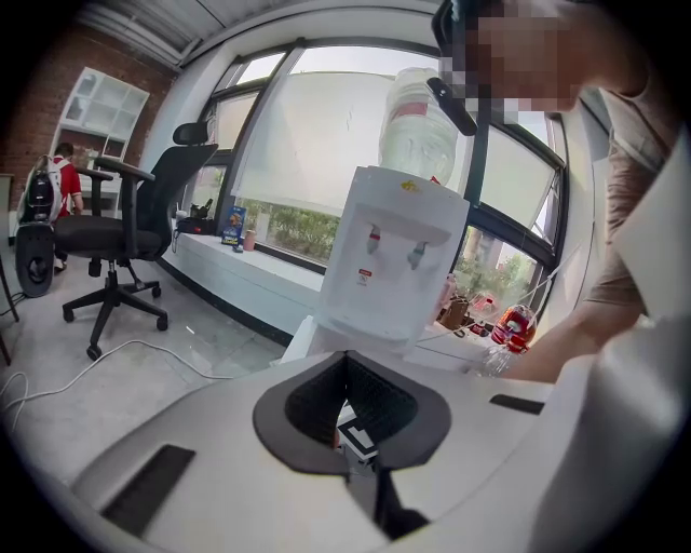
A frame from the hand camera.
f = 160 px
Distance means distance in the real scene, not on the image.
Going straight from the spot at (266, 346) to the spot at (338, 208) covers 92 centimetres.
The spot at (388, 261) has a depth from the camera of 40 centimetres.
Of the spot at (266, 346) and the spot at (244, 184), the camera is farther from the spot at (244, 184).
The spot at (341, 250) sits 41 centimetres from the camera.
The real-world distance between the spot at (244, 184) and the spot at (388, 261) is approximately 134 centimetres.
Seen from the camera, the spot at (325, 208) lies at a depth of 101 centimetres.
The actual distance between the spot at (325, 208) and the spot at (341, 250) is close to 72 centimetres.
